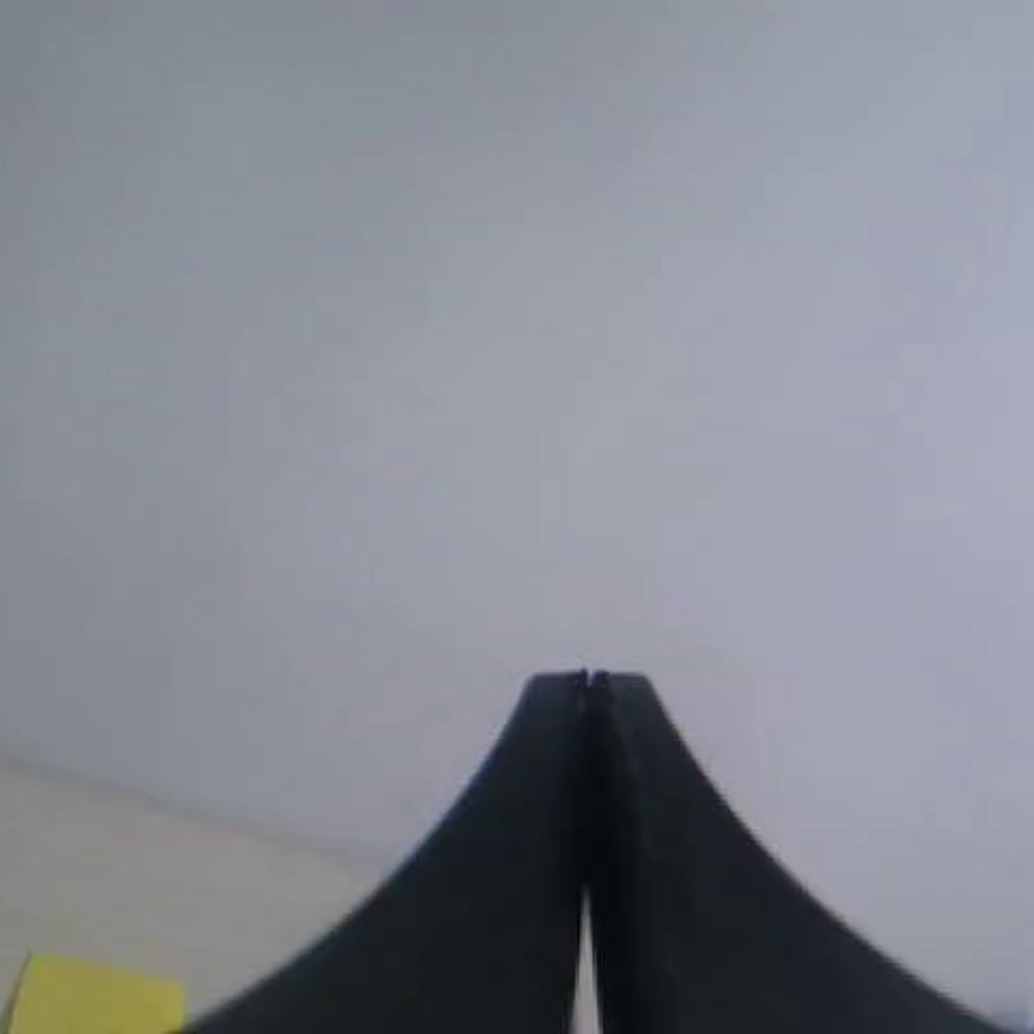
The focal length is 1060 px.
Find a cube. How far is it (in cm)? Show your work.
Position in the image: (93, 1000)
Endpoints: (11, 994), (186, 994)
Size in pixels = 186 - 11 = 175 px
Actual size: about 6.4 cm
Distance = focal length * actual size / size in pixels = 1060 * 6.4 / 175 = 38.8 cm
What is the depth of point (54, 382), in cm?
61.1
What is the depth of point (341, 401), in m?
0.646
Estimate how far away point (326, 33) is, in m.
0.579
